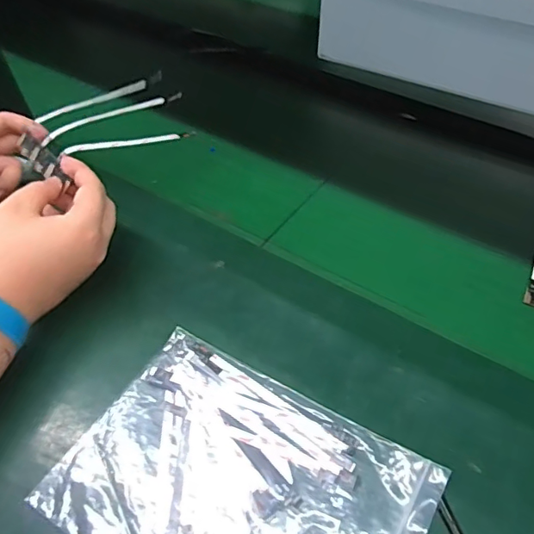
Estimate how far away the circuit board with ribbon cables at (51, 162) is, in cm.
52.8
